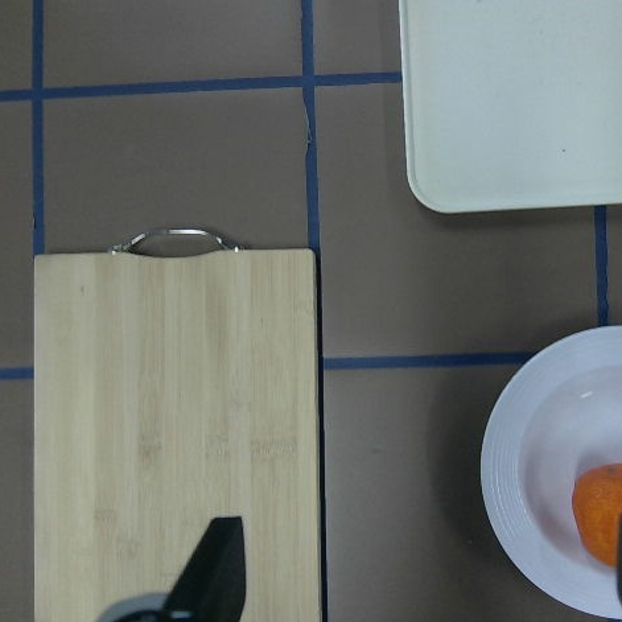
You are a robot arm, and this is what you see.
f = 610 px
forward reach from the gripper tips to the orange near (x=610, y=491): 28.6 cm
fingers to the plate near (x=608, y=395) forward along the approach axis: 33.9 cm
the plate near (x=608, y=395) left-right offset from the gripper axis: 18.0 cm to the right
the orange near (x=610, y=491) lateral displacement from the gripper axis: 16.5 cm to the right
